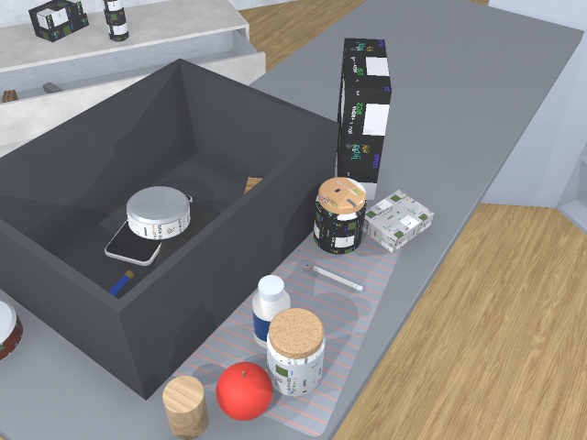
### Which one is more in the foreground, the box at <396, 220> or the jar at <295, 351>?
the jar

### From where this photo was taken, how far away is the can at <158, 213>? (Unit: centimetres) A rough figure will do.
around 76cm

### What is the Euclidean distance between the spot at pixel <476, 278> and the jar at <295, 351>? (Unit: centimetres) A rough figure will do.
around 134cm

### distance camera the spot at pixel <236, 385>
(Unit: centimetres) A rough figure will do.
around 62cm

